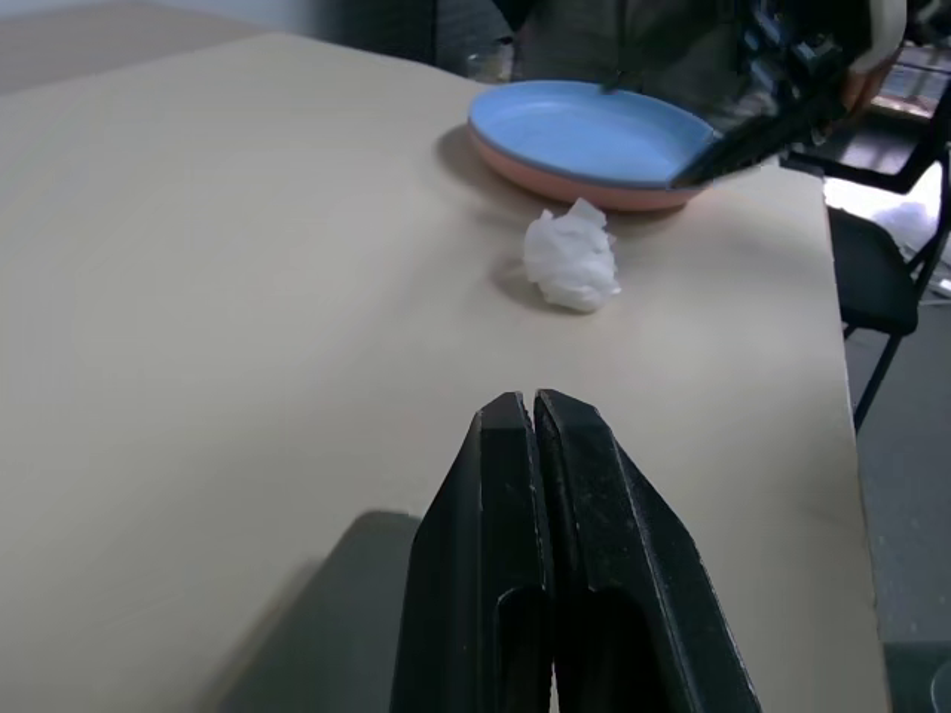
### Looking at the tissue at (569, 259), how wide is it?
about 4.5 centimetres

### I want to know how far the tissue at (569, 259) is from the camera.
about 28.9 centimetres

